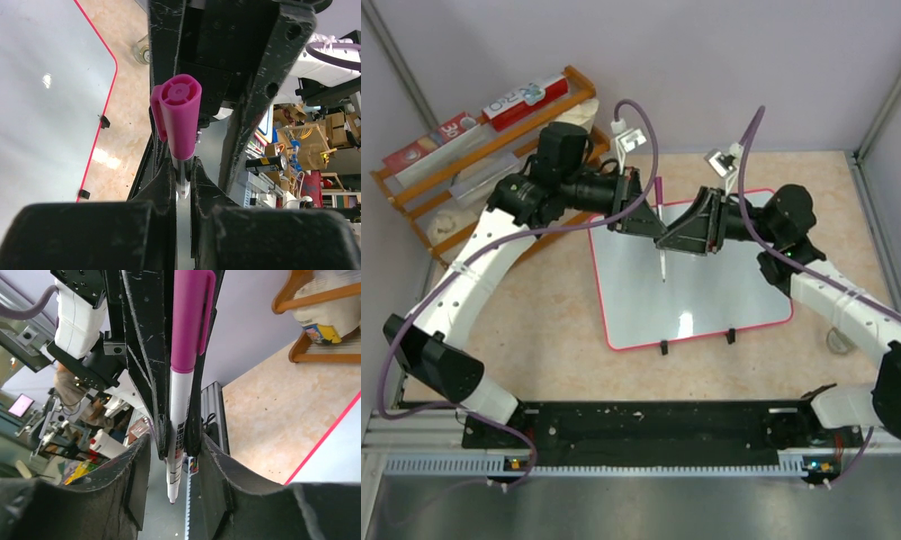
* **further back: the marker at <180, 120> or the spot at <318, 58>:** the spot at <318, 58>
* **depth to the spot at <318, 163>:** 279.6 cm
* **nearer item, the spot at <76, 173> vs the spot at <39, 96>:** the spot at <39, 96>
* **farther one between the spot at <123, 54> and the spot at <277, 65>:** the spot at <123, 54>
* **the spot at <157, 68> observed depth:** 13.5 cm
